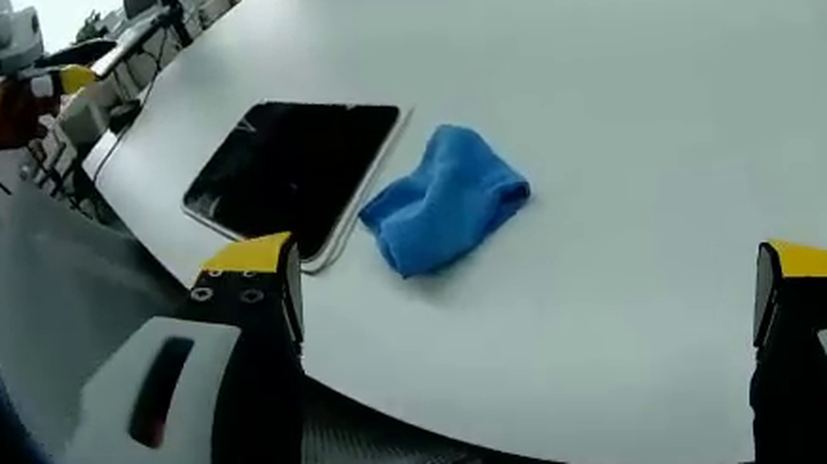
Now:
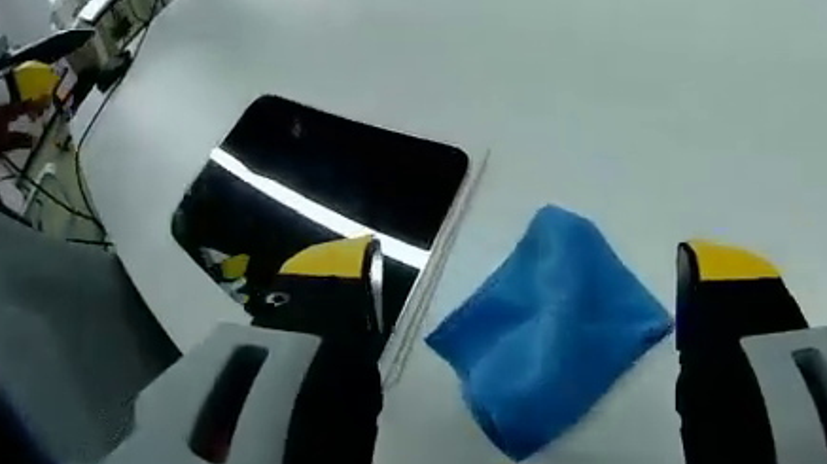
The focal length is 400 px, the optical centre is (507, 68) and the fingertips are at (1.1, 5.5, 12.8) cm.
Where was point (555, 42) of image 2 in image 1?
[470, 37]
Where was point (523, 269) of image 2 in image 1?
[426, 165]
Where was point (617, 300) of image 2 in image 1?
[489, 174]
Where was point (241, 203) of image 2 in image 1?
[238, 176]
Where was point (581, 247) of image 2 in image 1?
[462, 141]
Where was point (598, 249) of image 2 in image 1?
[475, 142]
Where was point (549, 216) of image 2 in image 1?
[443, 131]
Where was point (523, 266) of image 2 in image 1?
[427, 163]
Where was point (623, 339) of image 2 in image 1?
[489, 195]
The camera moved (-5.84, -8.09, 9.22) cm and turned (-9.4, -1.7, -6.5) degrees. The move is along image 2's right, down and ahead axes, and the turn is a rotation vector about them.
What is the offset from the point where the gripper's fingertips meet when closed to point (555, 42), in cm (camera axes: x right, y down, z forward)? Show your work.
Match in image 1: (470, 37)
Lens distortion: small
With the camera's turn undone = (470, 37) rotated by (9.4, 1.7, 6.5) degrees = (489, -34)
Parallax in y = -34 - 42 = -76 px
Pixels from centre = -34 - 68 = -102 px
Depth = (focal length × move down - pixels from centre × move ahead) / parallax = (400 × (-8.09) - (-102) × 9.22) / (-76) = (-3236 - (-940.44)) / (-76) = -2295.56 / (-76) = 30.2 cm
Right of the camera = (x - centre x) × depth / focal length = (555 - 507) × 30.2 / 400 = 3.6 cm
Down from the camera = (y - centre y) × depth / focal length = (42 - 68) × 30.2 / 400 = -2.0 cm
From the fingertips = (right, down, depth) - fingertips = (3.6, -2.0, 30.2) - (1.1, 5.5, 12.8) = (2.5, -7.5, 17.4) cm
Between the fingers? no
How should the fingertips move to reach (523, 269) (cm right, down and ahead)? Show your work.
Match in image 1: (426, 165)
Lens distortion: too large to triangulate
Depth ≈ 17.8 cm
Right of the camera ≈ 0.8 cm
Down from the camera ≈ 9.9 cm
From the fingertips = (right, down, depth) - fingertips = (0.8, 9.9, 17.8) - (1.1, 5.5, 12.8) = (-0.3, 4.4, 5.0) cm
Between the fingers? no
